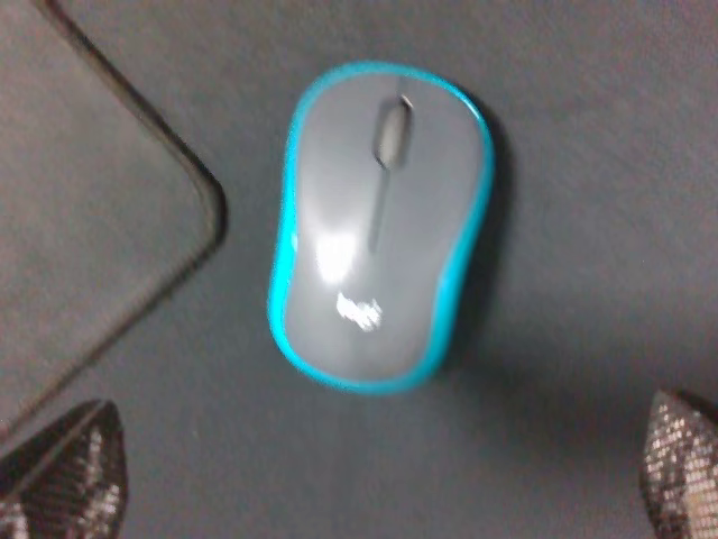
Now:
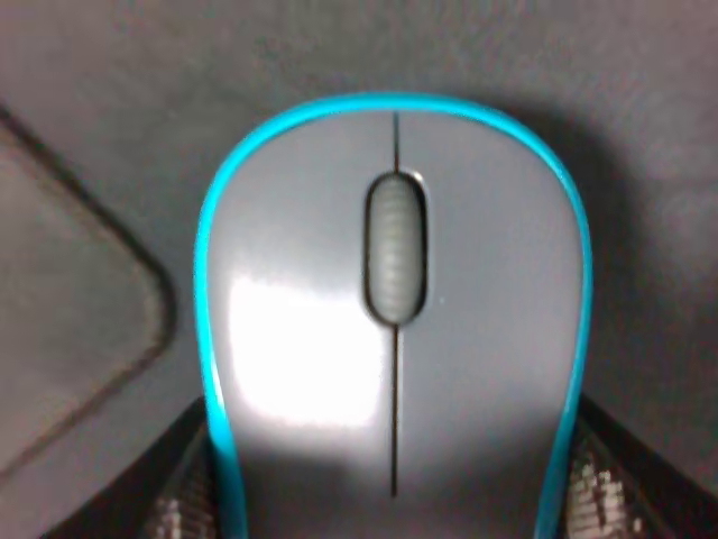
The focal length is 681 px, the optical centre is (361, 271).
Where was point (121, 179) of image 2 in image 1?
[195, 120]
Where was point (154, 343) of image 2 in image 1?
[212, 241]
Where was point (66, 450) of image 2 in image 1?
[146, 329]
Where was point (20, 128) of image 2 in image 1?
[132, 86]
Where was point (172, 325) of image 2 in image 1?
[225, 228]
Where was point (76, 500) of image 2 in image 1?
[151, 371]
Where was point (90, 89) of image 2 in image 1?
[178, 58]
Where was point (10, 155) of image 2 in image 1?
[124, 104]
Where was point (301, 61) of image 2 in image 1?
[315, 36]
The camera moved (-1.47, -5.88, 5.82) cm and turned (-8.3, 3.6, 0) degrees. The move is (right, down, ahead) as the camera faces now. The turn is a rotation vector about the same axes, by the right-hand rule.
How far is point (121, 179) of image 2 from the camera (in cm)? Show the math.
In image 1: (195, 120)
Lens distortion: small
With the camera's turn undone = (195, 120) rotated by (8.3, -3.6, 0) degrees = (140, 8)
Shift in y = 8 - 179 = -171 px
Pixels from centre = 8 - 271 = -263 px
Depth = (focal length · move down - pixels from centre · move ahead) / shift = (681 · (-5.88) - (-263) · 5.82) / (-171) = (-4004.28 - (-1530.66)) / (-171) = -2473.62 / (-171) = 14.5 cm
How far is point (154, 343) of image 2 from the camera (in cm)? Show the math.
In image 1: (212, 241)
Lens distortion: small
With the camera's turn undone = (212, 241) rotated by (8.3, -3.6, 0) degrees = (163, 139)
Shift in y = 139 - 343 = -204 px
Pixels from centre = 139 - 271 = -132 px
Depth = (focal length · move down - pixels from centre · move ahead) / shift = (681 · (-5.88) - (-132) · 5.82) / (-204) = (-4004.28 - (-768.24)) / (-204) = -3236.04 / (-204) = 15.9 cm
